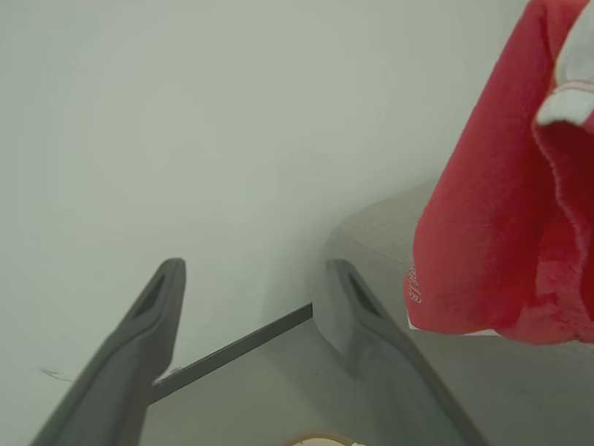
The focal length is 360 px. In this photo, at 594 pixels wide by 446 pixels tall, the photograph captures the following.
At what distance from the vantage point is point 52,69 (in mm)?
384

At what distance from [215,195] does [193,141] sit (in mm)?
101

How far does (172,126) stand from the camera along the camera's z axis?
50.1 cm

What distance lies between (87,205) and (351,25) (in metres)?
0.528

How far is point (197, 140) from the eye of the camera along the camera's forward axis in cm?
53.2

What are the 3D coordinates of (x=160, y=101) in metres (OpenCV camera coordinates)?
(-0.190, -0.169, 0.476)

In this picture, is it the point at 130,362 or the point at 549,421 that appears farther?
the point at 549,421

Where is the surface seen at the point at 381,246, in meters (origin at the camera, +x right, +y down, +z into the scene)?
(0.124, 0.036, 0.549)

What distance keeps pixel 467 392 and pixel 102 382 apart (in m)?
0.482

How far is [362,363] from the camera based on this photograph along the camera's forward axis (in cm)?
8.4

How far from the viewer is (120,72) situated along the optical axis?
1.415 ft

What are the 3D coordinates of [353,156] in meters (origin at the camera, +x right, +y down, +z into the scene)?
(0.118, -0.140, 0.769)

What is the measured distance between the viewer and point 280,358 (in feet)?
2.509

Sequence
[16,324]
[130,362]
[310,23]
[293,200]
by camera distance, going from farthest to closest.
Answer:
1. [293,200]
2. [310,23]
3. [16,324]
4. [130,362]

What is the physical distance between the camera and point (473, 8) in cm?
82.1

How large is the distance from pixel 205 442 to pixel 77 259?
1.229 ft

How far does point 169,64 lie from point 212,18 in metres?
0.090

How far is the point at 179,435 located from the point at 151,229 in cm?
36.5

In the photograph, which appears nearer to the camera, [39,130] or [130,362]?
[130,362]

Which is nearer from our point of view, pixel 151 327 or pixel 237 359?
pixel 151 327

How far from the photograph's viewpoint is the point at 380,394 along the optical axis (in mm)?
76

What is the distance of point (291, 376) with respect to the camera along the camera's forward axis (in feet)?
2.375

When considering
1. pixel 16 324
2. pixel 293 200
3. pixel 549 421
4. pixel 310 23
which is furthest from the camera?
pixel 293 200
